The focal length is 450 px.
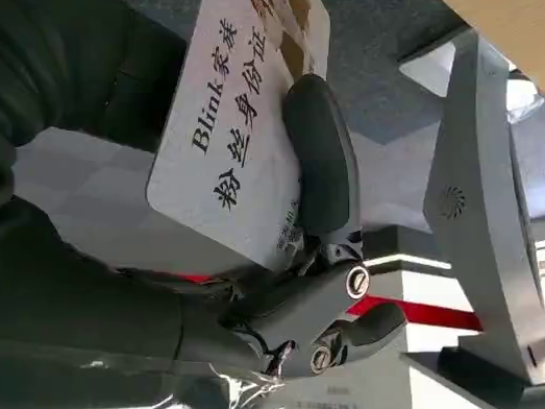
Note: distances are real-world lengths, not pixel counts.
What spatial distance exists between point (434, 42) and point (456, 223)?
56.2 centimetres

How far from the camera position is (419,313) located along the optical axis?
0.99 meters

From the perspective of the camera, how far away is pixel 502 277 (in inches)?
41.60

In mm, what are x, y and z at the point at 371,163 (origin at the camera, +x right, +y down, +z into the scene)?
(489, -203, 2176)

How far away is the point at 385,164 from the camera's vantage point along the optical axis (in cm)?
217.3

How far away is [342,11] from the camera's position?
1228 millimetres

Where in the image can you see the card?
(234, 120)

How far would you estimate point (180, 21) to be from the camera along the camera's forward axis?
4.286ft

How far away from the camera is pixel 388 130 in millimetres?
1866

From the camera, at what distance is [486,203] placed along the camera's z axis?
1.11 metres

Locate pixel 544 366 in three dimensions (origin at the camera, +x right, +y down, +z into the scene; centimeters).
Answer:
(65.1, 39.1, 101.1)

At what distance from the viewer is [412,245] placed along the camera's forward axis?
3158mm

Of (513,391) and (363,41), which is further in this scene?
(363,41)

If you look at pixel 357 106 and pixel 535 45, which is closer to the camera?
pixel 535 45

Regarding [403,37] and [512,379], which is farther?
[403,37]

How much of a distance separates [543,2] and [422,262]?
3162mm

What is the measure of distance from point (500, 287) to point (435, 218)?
10.60 inches

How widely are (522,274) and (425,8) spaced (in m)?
0.77
